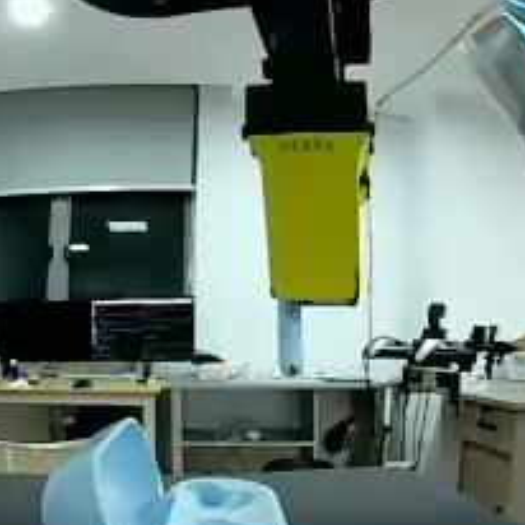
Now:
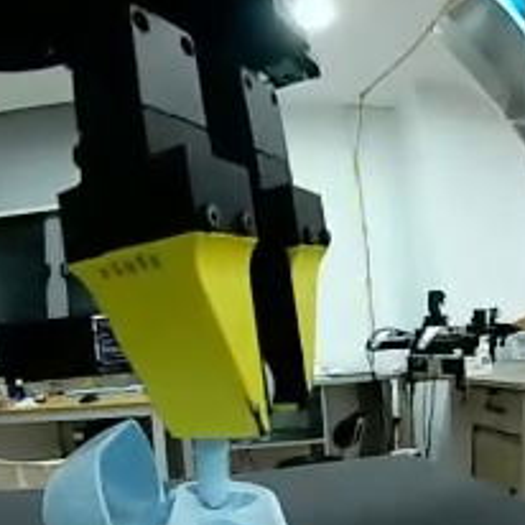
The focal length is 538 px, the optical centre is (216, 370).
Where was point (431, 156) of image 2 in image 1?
[443, 169]
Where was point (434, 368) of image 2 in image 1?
[429, 380]
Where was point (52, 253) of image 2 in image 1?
[56, 235]
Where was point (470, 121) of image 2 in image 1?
[484, 137]
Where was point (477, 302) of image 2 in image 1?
[477, 318]
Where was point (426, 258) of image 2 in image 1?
[429, 270]
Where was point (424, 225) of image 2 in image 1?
[430, 237]
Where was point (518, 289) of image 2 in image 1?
[517, 308]
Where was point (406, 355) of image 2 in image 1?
[402, 365]
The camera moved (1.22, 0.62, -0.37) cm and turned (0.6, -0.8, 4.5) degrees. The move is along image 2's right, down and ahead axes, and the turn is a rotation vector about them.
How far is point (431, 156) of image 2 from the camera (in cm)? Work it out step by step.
In image 1: (443, 169)
Lens distortion: too large to triangulate
Depth ≈ 273.5 cm
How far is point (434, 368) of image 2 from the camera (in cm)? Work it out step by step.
In image 1: (429, 380)
Lens distortion: too large to triangulate
Depth ≈ 217.0 cm
